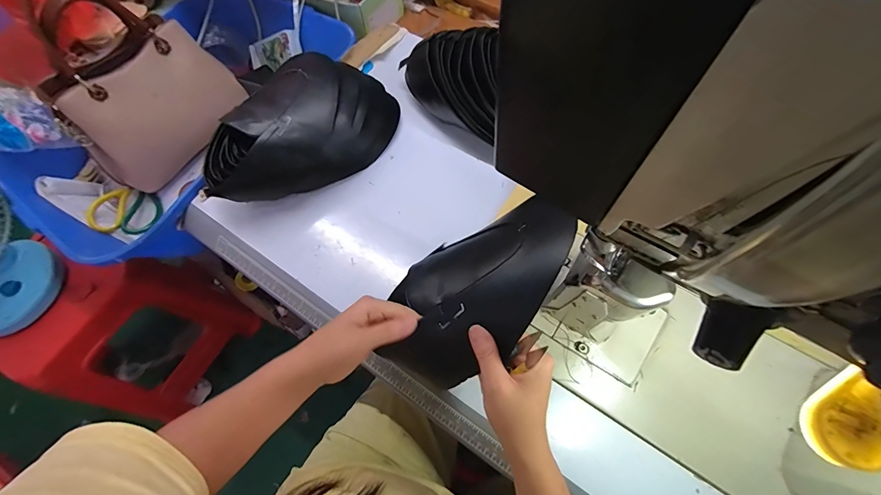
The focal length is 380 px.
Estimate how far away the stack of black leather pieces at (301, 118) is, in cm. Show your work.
Opposite edges: (209, 196), (353, 66)
Actual span ≈ 29.0 cm
Apparent span = √((353 - 209)² + (196 - 66)²) = 194 px
Depth = focal length × actual span / apparent span = 380 × 29.0 / 194 = 56.8 cm
